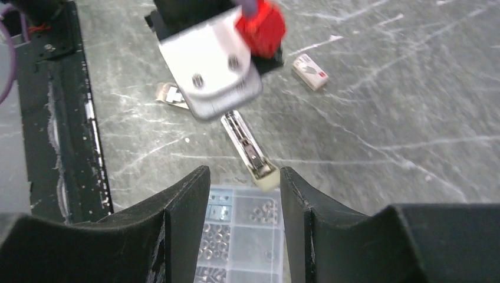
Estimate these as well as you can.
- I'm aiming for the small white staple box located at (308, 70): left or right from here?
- right
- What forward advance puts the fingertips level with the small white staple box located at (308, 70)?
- 25.6 cm
